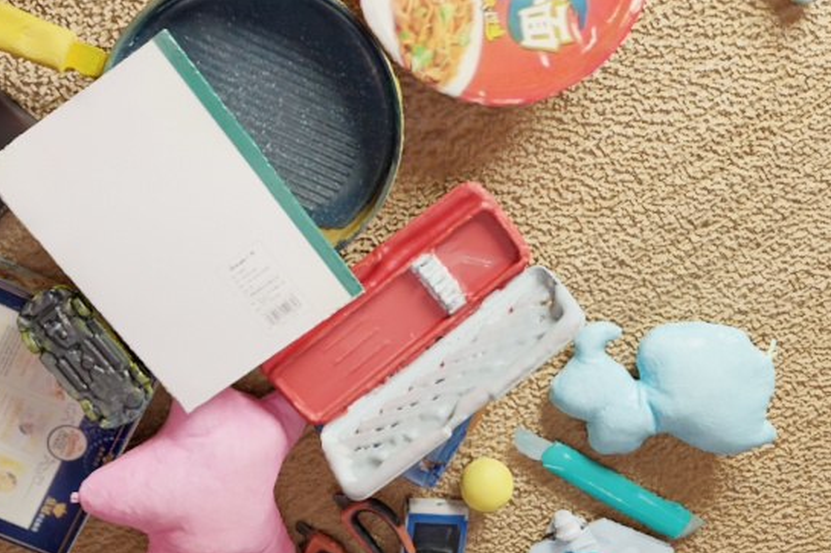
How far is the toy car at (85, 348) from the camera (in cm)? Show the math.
Opposite edges: (33, 295), (138, 418)
Physical size across the line of sight ≈ 10.7 cm
Size in pixels = √((138 - 33)² + (418 - 295)²) = 162 px
Focal length ≈ 1400 px
Depth = focal length · physical size / size in pixels = 1400 · 10.7 / 162 = 92.5 cm
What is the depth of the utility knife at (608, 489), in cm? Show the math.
Opposite edges: (513, 437), (694, 531)
Physical size across the line of sight ≈ 15.8 cm
Size in pixels = √((694 - 513)² + (531 - 437)²) = 204 px
Depth = focal length · physical size / size in pixels = 1400 · 15.8 / 204 = 108.4 cm
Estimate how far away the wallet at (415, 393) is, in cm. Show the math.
Opposite edges: (478, 311), (346, 494)
Physical size across the line of sight ≈ 16.4 cm
Size in pixels = √((478 - 346)² + (494 - 311)²) = 226 px
Depth = focal length · physical size / size in pixels = 1400 · 16.4 / 226 = 101.6 cm
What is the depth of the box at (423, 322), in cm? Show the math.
Opposite edges: (302, 418), (526, 244)
Physical size across the line of sight ≈ 19.4 cm
Size in pixels = √((526 - 302)² + (418 - 244)²) = 284 px
Depth = focal length · physical size / size in pixels = 1400 · 19.4 / 284 = 95.6 cm
